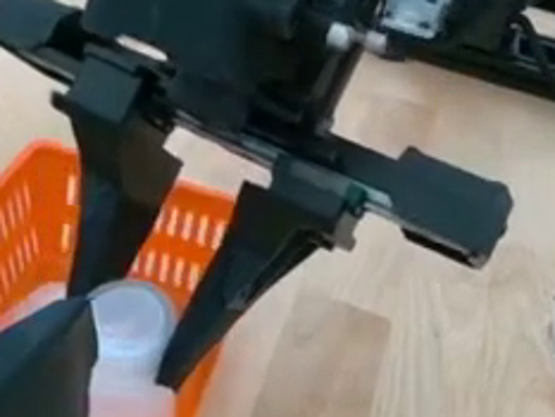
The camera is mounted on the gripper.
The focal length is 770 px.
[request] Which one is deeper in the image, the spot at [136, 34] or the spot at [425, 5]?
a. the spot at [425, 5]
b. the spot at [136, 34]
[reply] a. the spot at [425, 5]
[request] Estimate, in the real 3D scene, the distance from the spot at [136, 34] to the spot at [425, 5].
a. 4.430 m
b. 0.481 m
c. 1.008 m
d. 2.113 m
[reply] b. 0.481 m
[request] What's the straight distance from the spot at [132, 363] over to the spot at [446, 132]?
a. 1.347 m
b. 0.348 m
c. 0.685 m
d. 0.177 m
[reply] b. 0.348 m
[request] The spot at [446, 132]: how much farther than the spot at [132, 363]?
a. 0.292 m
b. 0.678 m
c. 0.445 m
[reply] a. 0.292 m
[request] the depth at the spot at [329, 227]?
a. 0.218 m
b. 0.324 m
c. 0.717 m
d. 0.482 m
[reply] a. 0.218 m
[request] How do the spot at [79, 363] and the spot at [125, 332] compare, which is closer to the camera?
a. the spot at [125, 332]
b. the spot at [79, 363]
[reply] b. the spot at [79, 363]
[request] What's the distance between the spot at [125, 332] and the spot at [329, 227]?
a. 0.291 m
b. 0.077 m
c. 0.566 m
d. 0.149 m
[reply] b. 0.077 m
